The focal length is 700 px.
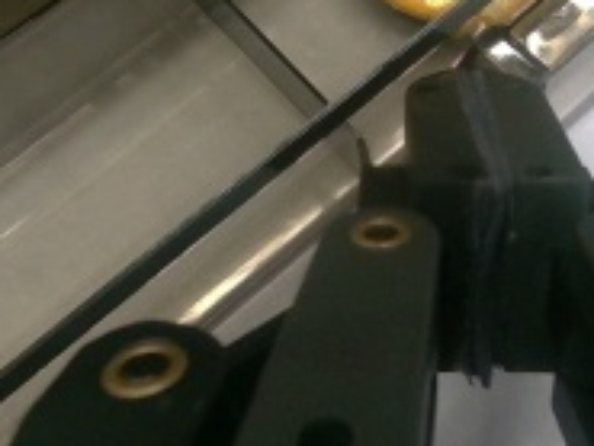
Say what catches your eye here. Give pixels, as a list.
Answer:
- clear wall [62, 133]

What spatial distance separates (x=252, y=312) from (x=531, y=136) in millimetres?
47

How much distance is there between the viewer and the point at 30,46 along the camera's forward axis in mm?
134

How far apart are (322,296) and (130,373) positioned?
0.71 inches

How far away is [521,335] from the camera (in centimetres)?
8.0

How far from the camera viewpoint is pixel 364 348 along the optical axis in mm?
61

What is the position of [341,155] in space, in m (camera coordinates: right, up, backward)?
(0.007, 0.010, -0.105)

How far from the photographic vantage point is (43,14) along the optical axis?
136 mm

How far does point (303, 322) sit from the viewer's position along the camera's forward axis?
6.5 centimetres

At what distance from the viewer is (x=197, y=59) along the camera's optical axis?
127mm

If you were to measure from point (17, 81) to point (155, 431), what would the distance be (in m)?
0.093

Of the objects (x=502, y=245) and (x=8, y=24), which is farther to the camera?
(x=8, y=24)

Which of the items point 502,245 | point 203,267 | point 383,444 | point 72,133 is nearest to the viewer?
point 383,444

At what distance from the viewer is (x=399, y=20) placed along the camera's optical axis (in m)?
0.122

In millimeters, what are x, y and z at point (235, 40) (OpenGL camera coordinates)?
(-10, 32, -126)

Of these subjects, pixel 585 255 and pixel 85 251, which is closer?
pixel 585 255

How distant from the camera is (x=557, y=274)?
7.7cm

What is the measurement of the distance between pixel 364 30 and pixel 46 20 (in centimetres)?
5.8
